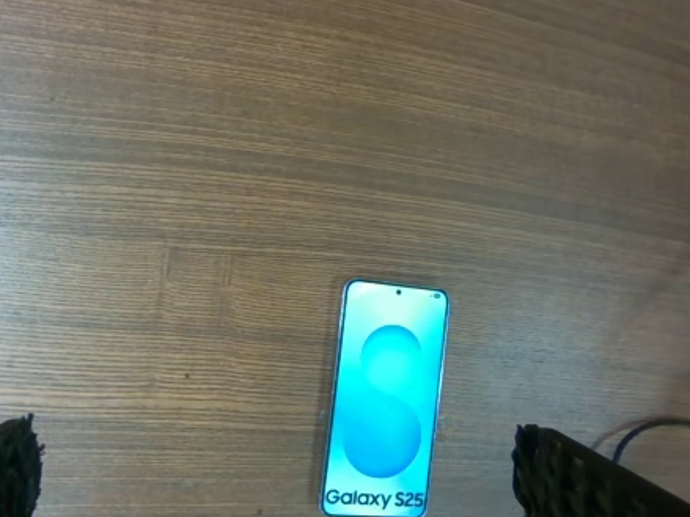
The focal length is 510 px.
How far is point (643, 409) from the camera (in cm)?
36.6
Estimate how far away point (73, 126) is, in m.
0.29
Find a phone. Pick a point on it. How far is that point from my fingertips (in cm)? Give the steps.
Where the fingertips would meet: at (281, 452), depth: about 9.5 cm
Phone: at (396, 315), depth: about 31.8 cm
Ahead = object depth - fingertip depth = 31.8 - 9.5 = 22.3 cm
Right of the fingertips: about 6.9 cm
Down from the fingertips: about -0.7 cm
Distance = sqrt(ahead^2 + right^2 + down^2) = sqrt(22.3^2 + 6.9^2 + (-0.7)^2) = 23.4 cm
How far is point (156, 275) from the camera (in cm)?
29.7
